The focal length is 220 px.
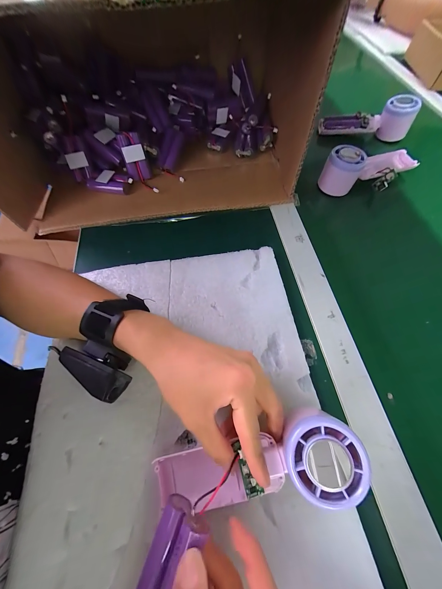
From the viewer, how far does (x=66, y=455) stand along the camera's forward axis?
20.7 cm

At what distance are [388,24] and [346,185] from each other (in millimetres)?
934

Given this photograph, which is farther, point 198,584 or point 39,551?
point 39,551

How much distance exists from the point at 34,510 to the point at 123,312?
18.0cm

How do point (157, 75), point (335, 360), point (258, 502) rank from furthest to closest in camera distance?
point (157, 75) → point (335, 360) → point (258, 502)

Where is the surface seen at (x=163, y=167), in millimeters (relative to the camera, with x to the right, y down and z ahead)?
(-101, -224, 396)

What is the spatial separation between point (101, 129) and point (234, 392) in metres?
0.447

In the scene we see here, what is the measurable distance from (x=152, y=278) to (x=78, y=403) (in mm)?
159

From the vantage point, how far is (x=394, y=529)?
0.196m

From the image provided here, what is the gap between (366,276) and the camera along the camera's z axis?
0.494 metres

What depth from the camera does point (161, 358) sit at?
18.7 cm

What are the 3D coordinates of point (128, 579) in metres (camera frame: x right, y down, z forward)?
(-0.071, 0.216, 0.171)

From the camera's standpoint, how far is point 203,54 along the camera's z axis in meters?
0.387

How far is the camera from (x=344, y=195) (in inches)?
15.34

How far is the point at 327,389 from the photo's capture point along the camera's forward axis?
0.795ft

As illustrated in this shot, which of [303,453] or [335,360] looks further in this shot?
[335,360]

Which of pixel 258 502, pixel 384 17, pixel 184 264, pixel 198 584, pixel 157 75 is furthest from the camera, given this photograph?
pixel 384 17

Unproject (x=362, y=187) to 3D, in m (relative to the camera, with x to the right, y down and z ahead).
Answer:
(0.246, -0.186, 0.392)

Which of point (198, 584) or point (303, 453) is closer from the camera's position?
point (198, 584)

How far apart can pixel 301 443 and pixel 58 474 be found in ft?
0.701

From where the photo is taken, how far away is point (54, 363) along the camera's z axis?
0.244 m

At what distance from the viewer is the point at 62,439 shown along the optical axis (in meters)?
0.213
